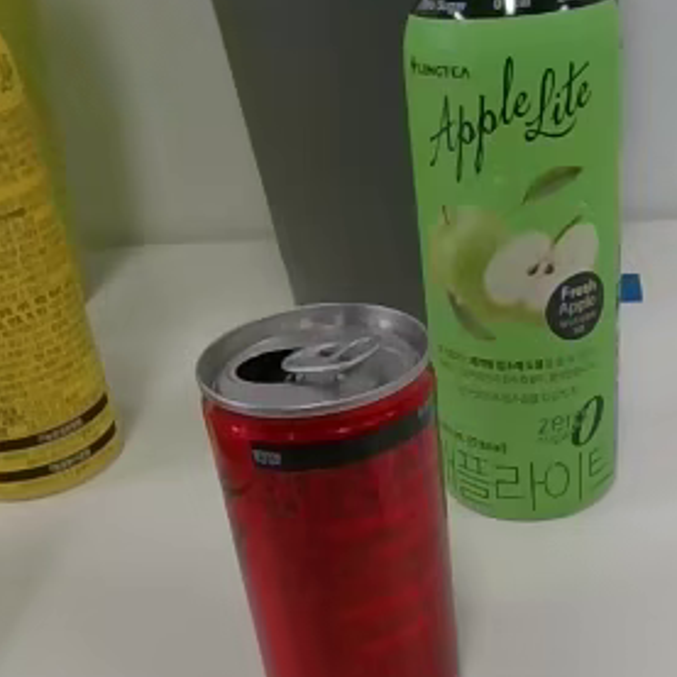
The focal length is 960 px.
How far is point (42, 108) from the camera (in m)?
0.476
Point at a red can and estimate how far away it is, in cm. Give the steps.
Position in the image: (333, 531)
Edge pixels: (235, 548), (447, 508)
Size in the image = sqrt((447 - 235)^2 + (548 - 508)^2) = 216 px
Physical size ≈ 5.0 cm
Depth = focal length * physical size / size in the image = 960 * 5.0 / 216 = 22.2 cm
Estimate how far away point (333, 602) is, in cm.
21.7
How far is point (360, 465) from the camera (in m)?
0.200
